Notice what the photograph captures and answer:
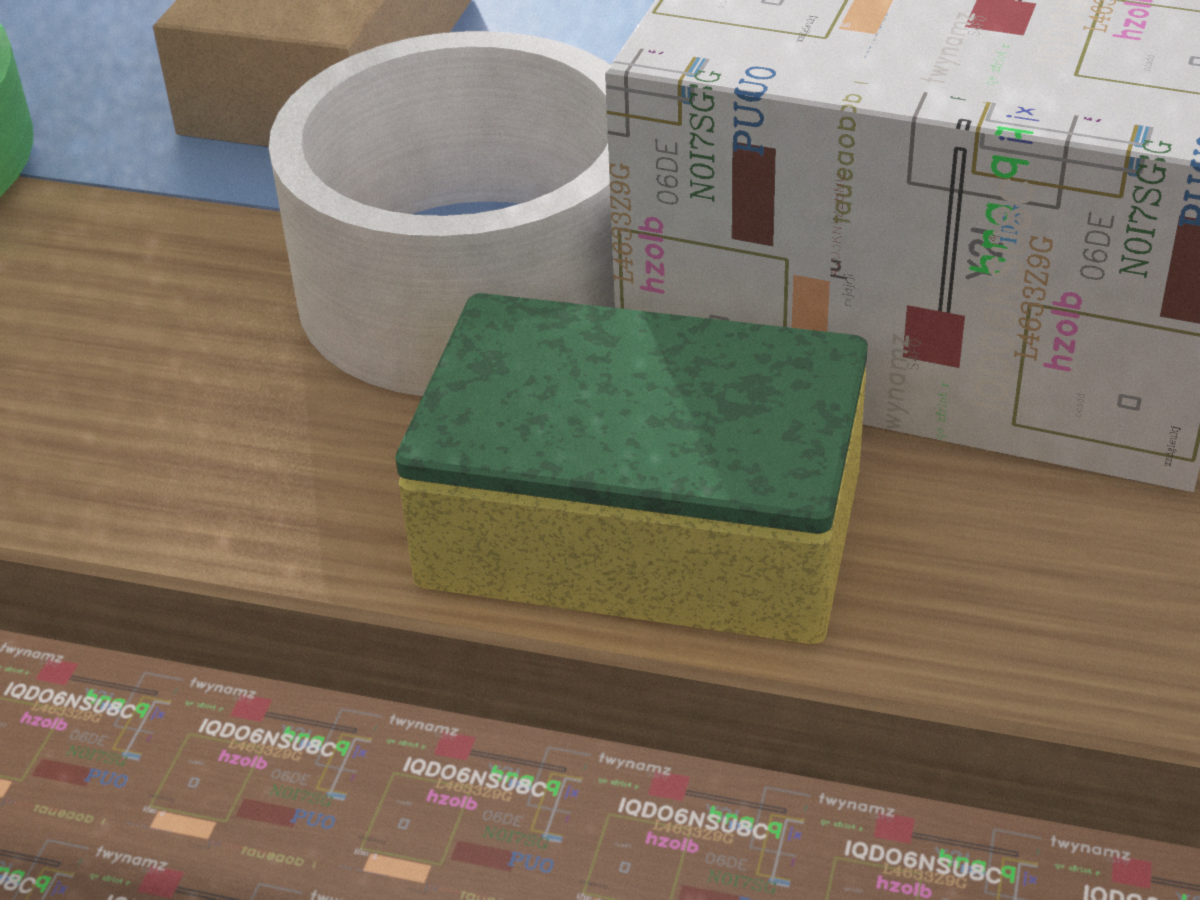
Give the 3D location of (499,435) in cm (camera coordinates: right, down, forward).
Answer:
(-2.1, -0.3, 39.8)

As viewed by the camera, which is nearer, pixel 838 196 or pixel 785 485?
pixel 785 485

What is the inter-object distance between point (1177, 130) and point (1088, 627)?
10.4 cm

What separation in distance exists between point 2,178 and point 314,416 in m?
0.135

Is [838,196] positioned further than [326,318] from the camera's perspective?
No

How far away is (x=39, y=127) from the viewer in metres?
0.567

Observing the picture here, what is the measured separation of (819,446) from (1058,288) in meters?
0.065

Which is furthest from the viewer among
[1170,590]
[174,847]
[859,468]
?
[174,847]

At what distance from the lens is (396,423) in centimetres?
46.3

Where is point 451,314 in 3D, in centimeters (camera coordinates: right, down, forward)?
(-3.5, -3.2, 45.0)

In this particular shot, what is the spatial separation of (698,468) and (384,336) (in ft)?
0.343

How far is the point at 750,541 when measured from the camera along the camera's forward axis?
0.386m

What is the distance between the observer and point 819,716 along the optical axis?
1.306ft

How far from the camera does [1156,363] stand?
1.353 ft

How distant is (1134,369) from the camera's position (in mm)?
415

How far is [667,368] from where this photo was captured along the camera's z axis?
413 millimetres

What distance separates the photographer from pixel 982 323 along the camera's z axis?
422 mm

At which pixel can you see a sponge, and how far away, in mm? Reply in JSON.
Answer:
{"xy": [637, 465], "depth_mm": 390}
